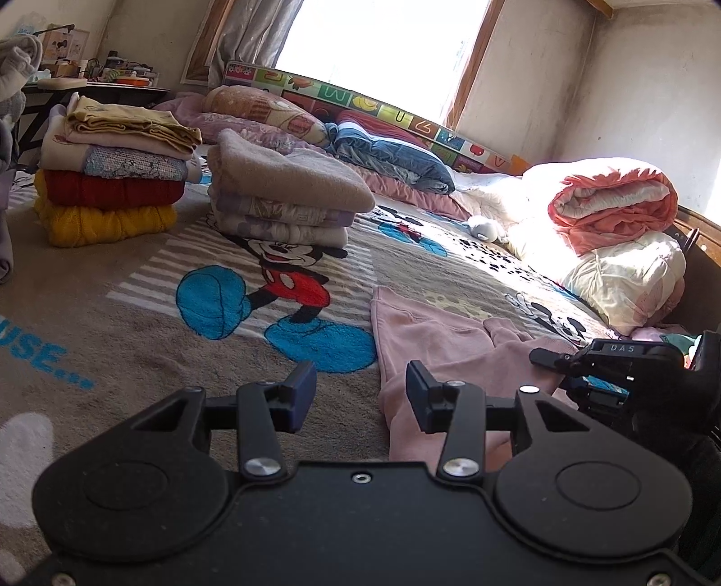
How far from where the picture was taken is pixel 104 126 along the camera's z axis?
0.801 feet

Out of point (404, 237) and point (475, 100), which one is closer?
point (404, 237)

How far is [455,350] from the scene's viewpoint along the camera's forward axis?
0.370 m

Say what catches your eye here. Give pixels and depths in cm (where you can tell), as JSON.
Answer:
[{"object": "rolled coral quilt", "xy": [618, 203], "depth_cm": 86.6}, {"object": "window", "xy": [383, 40]}, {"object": "bed blanket", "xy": [134, 325], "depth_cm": 23.2}]

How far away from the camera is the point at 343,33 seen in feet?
4.596

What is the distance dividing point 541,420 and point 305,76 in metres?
1.814

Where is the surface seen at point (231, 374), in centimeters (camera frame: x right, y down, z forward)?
(-9.9, 6.3, 23.4)

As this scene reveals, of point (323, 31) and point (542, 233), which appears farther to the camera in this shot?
point (323, 31)

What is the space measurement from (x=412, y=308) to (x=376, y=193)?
0.922 m

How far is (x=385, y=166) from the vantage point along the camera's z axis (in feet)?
4.295

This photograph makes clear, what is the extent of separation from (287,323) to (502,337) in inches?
11.19

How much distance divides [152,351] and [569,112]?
243.1cm

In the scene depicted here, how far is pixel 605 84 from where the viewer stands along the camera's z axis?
4.451 feet

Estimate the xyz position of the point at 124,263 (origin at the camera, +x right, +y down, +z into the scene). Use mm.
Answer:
(-259, -30, 298)

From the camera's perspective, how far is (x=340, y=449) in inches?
8.35

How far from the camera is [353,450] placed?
21.6cm

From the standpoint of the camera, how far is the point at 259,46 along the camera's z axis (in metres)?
1.319

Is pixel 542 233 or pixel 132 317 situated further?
pixel 542 233
